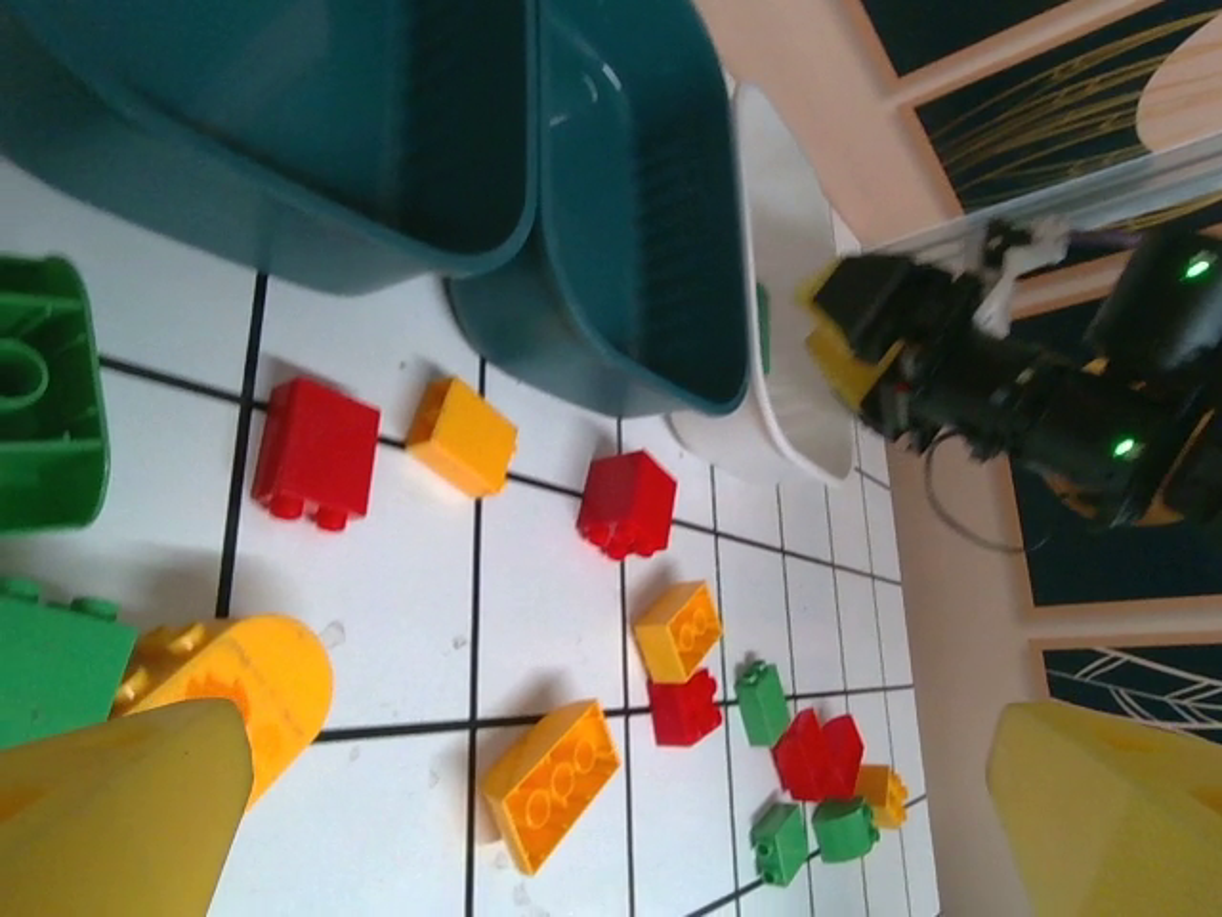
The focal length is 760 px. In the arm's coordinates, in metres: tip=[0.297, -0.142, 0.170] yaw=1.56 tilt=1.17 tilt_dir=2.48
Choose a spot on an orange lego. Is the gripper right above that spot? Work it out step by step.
Orange lego: at (554, 774)
Where the gripper would land: (75, 739)
Gap right in the image ≈ 0.158 m
Gap up in the image ≈ -0.011 m
Image right, in the arm's axes = (cos(yaw), sin(yaw)) = (cos(1.56), sin(1.56)) = (0.011, 1.000)
Image up, in the arm's axes = (-sin(yaw), cos(yaw)) = (-1.000, 0.011)
Move = gap right × image right + gap up × image up = 0.158 × (0.011, 1.000) + (-0.011) × (-1.000, 0.011) = (0.013, 0.158) m
Target = tip + move = (0.297, -0.142) + (0.013, 0.158) = (0.310, 0.016) m
Length of the move = √(0.013² + 0.158²) = 0.159 m
Lined up (within 0.02 m)? 0.159 ≥ 0.02, so no
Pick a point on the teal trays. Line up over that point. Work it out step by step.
Teal trays: at (631, 211)
Where the gripper would land: (75, 739)
Gap right in the image ≈ 0.217 m
Gap up in the image ≈ 0.289 m
Image right, in the arm's axes = (cos(yaw), sin(yaw)) = (cos(1.56), sin(1.56)) = (0.011, 1.000)
Image up, in the arm's axes = (-sin(yaw), cos(yaw)) = (-1.000, 0.011)
Move = gap right × image right + gap up × image up = 0.217 × (0.011, 1.000) + 0.289 × (-1.000, 0.011) = (-0.287, 0.220) m
Target = tip + move = (0.297, -0.142) + (-0.287, 0.220) = (0.010, 0.078) m
Length of the move = √((-0.287)² + 0.220²) = 0.362 m
Lined up to begin with (within 0.02 m)? 0.362 ≥ 0.02, so no
